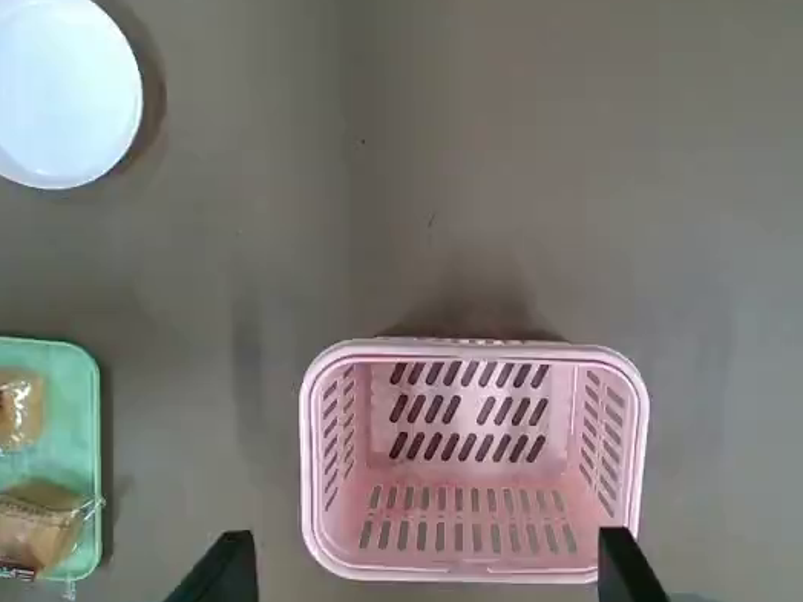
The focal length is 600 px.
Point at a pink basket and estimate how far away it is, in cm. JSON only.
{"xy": [465, 460], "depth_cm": 63.2}
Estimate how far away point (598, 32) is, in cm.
55.8
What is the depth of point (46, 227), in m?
0.586
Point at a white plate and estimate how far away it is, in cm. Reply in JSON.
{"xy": [55, 69], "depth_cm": 55.4}
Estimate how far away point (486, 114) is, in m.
0.570
